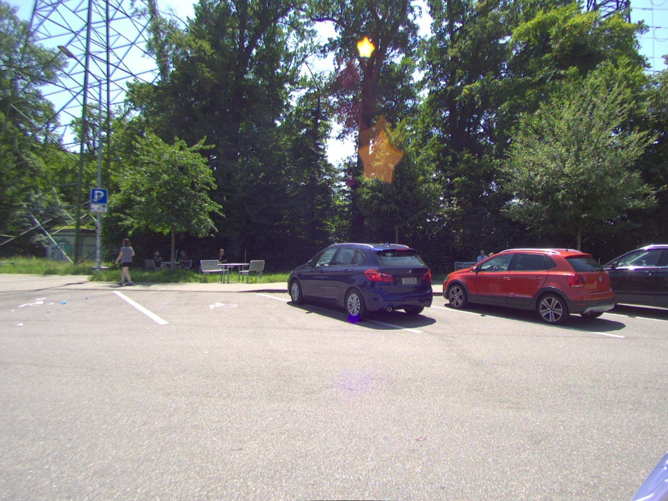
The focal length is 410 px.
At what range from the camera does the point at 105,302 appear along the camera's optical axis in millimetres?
11093

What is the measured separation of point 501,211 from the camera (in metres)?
23.2

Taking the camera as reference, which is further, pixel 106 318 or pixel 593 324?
pixel 106 318

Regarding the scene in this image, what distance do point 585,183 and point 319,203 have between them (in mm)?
16001

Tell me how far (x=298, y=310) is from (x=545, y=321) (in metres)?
5.24

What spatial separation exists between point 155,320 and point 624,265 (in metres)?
10.5

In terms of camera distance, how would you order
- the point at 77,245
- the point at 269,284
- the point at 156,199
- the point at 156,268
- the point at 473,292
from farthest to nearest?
1. the point at 77,245
2. the point at 156,268
3. the point at 156,199
4. the point at 269,284
5. the point at 473,292

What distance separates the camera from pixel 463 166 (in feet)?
83.7

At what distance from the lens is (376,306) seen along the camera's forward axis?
806cm

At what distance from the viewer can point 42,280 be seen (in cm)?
1693

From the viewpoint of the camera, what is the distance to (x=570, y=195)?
16.0 meters

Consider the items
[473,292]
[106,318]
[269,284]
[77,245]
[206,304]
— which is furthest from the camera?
[77,245]

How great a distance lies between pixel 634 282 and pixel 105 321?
1142cm

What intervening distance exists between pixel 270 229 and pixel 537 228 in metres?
16.3

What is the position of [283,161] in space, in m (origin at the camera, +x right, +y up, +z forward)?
(-3.41, 5.87, 28.44)

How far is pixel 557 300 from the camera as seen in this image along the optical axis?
8.09m

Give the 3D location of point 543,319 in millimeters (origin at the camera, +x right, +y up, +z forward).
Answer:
(4380, -1383, 8492)

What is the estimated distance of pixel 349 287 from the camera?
8775mm

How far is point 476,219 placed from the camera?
80.0 feet

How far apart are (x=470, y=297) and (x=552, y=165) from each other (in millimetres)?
9683

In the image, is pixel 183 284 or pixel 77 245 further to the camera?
pixel 77 245

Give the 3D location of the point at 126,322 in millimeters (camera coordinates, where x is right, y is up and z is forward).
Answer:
(-3952, -1311, 8089)

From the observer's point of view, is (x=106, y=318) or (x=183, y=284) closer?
(x=106, y=318)
